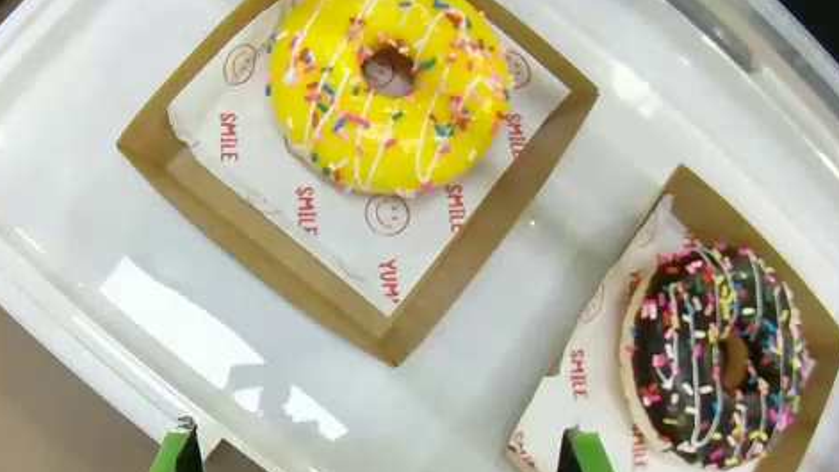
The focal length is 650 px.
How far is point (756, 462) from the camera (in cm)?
24.9
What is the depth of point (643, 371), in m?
0.229
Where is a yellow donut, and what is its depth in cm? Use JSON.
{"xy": [378, 145], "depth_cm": 23.0}
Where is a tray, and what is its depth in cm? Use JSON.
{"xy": [57, 227], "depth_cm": 24.1}
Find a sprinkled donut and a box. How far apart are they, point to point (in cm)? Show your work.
Sprinkled donut: at (715, 360), depth ≈ 22.5 cm
Box: at (161, 155), depth ≈ 24.2 cm
Gap in the image plane ≈ 23.0 cm
Depth gap = 24.2 - 22.5 = 1.7 cm
Distance = √(gap in the image plane² + depth gap²) = √(23.0² + 1.7²) = 23.1 cm
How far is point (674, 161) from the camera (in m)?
0.277
